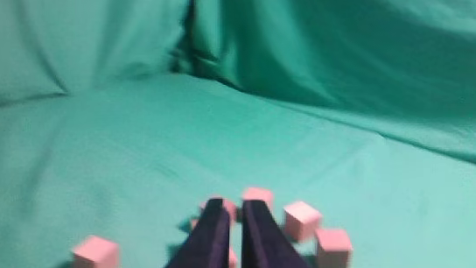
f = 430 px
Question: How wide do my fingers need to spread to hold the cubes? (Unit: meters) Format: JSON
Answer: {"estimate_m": 0.039}

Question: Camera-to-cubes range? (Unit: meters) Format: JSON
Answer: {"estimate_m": 0.475}

